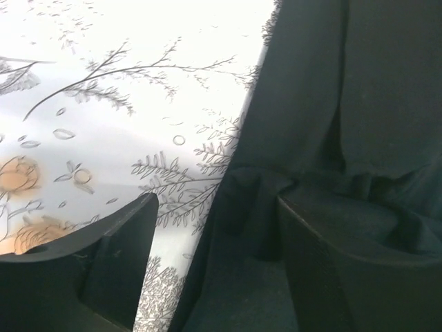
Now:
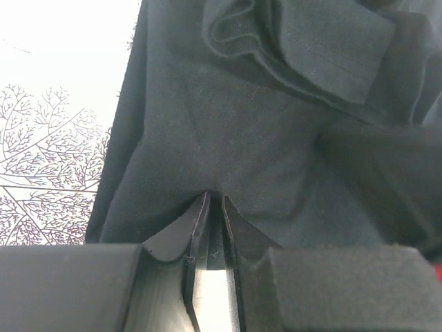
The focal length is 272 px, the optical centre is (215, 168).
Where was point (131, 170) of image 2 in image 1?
[194, 309]
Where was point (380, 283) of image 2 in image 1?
on the gripper
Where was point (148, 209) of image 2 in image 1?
out of view
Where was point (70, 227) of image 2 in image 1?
out of view
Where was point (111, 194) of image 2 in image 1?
[179, 322]
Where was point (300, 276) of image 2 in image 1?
on the gripper
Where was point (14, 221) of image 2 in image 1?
out of view
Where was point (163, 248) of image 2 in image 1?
on the gripper
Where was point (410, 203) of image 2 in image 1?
out of view
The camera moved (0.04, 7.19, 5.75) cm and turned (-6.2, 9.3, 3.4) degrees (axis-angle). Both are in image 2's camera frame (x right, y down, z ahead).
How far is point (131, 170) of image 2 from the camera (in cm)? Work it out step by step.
Match in image 1: (194, 309)
Lens distortion: small
With the camera's turn undone = (194, 309) rotated by (6.2, -9.3, -3.4) degrees = (158, 278)
Shift in y = 278 - 170 = 108 px
Pixels from centre = 278 - 168 = 110 px
Depth = (focal length * move down - pixels from centre * move ahead) / shift = (272 * 7.19 - 110 * 5.75) / 108 = (1955.68 - 632.5) / 108 = 1323.18 / 108 = 12.3 cm
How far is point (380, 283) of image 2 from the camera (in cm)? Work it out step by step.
Match in image 1: it moves with the camera, so can't triangulate
Depth ≈ 3.1 cm
